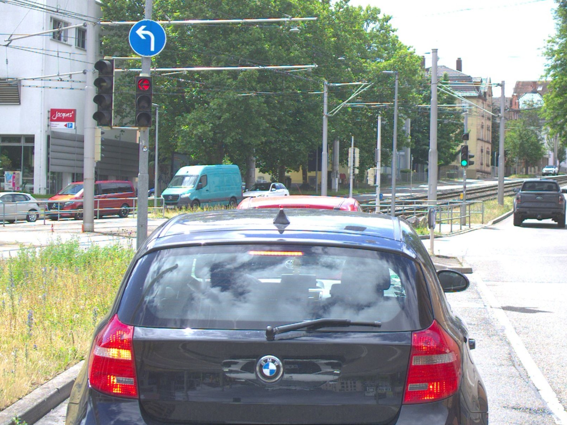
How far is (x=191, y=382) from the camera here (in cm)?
439

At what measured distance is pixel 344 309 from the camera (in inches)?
197

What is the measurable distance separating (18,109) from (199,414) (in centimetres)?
6670

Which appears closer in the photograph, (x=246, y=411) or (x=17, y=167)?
(x=246, y=411)

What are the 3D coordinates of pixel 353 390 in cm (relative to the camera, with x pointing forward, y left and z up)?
(447, -26, -65)

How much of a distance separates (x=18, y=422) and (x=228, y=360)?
3.43 m

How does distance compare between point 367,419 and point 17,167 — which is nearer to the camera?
point 367,419

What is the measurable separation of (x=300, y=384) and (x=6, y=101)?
6731cm

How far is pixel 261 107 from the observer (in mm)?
71049

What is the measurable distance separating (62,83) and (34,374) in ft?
203

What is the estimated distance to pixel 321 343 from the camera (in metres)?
4.41

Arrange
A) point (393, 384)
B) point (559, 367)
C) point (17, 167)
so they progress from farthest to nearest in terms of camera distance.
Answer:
point (17, 167)
point (559, 367)
point (393, 384)

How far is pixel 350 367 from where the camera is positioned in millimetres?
4405

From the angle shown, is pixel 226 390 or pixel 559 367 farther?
pixel 559 367

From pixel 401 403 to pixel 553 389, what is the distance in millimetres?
5461

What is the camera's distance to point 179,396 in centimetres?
447

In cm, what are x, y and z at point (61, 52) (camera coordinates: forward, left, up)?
(6908, 1263, 906)

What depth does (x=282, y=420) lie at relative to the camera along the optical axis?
14.2 feet

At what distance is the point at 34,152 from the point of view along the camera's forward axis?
69.3 metres

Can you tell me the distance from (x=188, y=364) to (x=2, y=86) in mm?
67091

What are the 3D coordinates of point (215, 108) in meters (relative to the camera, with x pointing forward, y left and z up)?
(77.80, 4.32, 6.65)

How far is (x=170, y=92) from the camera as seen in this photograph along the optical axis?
73.3 meters

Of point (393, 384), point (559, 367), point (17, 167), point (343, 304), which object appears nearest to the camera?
point (393, 384)
